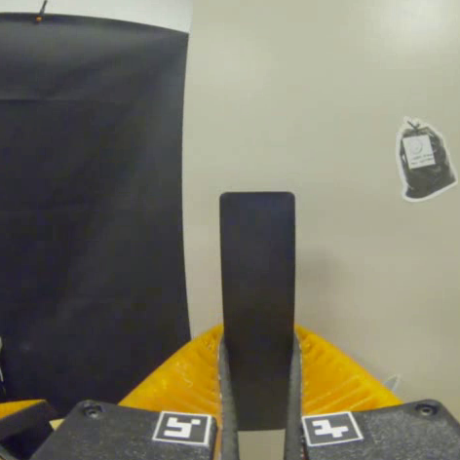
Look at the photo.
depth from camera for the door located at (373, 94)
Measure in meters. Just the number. 0.166
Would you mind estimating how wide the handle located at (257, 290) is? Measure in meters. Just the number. 0.028
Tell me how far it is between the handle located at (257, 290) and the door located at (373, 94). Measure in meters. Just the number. 0.142
